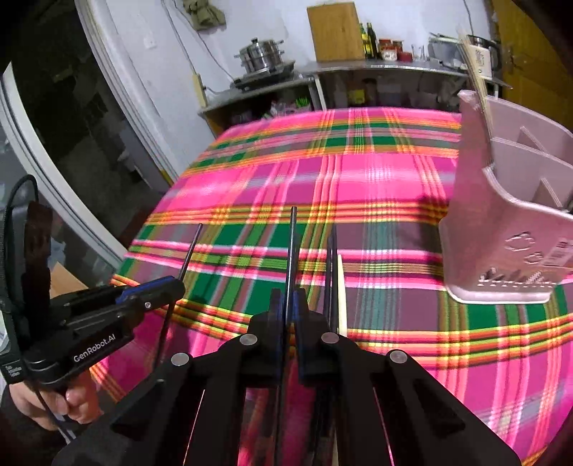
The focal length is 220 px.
Report the point-to-point distance between the pale chopstick at pixel <341, 287> and point <338, 166>. Reply in plain English.
Answer:
roughly 0.185 meters
Report the point-to-point distance between point <349, 73> and point <276, 302>. Reply in plain English.
Answer:
roughly 1.469 meters
Report the point-to-point distance between point <357, 147> and point <151, 120>. Reply in plain English.
Answer:
roughly 1.154 meters
Report the point-to-point distance between point <243, 60> and point <212, 347>. Reply in plain English.
Answer:
roughly 1.431 meters
Can you tell how far point <276, 302> is from the camera? Reply in plain English.
Answer:
Depth: 0.105 meters.
